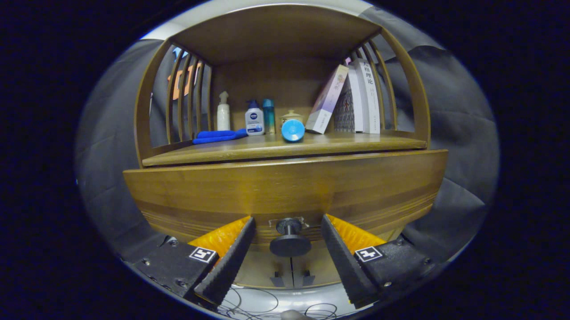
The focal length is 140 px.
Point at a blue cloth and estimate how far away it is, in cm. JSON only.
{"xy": [206, 137], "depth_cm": 35.3}
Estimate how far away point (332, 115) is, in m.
0.489
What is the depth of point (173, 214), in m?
0.137
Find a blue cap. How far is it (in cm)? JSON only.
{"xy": [294, 128], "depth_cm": 18.9}
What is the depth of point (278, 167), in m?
0.127
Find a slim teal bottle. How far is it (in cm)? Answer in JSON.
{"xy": [268, 102], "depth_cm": 44.6}
